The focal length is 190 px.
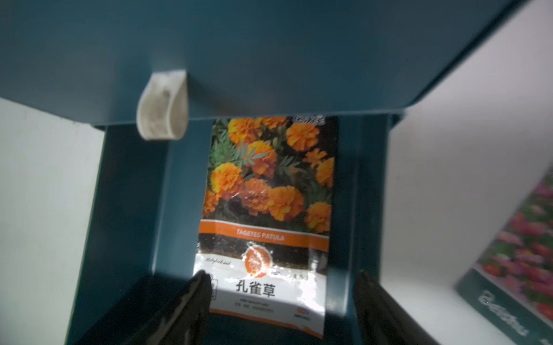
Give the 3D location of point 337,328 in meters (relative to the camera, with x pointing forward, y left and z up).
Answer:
(0.147, -0.046, -0.111)

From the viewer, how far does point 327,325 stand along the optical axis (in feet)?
0.489

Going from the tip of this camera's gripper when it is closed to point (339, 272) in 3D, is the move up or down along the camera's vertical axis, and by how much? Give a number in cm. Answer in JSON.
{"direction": "down", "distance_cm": 2.4}

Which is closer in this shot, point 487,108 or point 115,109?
point 115,109

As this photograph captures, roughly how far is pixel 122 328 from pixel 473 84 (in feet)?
1.118

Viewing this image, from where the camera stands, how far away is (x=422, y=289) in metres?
0.141

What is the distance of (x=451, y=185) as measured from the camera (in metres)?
0.146

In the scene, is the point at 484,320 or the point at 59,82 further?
the point at 484,320

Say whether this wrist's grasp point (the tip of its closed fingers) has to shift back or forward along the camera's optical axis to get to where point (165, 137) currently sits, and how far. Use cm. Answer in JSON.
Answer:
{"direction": "back", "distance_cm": 3.0}

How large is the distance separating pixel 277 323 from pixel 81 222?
0.216 meters

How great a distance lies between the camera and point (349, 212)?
157 mm

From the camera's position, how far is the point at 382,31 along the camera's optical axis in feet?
0.159

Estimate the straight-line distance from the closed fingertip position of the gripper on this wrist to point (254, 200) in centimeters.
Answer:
8.1

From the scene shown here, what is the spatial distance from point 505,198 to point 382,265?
9.8cm

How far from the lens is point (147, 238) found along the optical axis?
177 millimetres

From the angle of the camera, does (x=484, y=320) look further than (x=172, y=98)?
Yes

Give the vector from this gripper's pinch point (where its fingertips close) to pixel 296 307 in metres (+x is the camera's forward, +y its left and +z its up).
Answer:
(0.059, -0.015, -0.050)

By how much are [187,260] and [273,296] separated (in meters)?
0.082

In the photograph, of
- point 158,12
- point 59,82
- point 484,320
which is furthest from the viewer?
point 484,320

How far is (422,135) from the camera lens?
0.155 metres

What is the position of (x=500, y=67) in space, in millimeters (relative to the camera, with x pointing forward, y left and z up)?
(151, -175, 76)

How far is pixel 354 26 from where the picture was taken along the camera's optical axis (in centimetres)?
4.8

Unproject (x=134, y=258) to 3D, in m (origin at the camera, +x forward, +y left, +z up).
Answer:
(0.167, 0.123, -0.070)

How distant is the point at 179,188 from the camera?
186 mm

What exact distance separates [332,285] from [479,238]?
11.0cm

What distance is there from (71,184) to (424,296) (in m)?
0.343

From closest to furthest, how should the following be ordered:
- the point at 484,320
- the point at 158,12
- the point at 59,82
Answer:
the point at 158,12
the point at 59,82
the point at 484,320
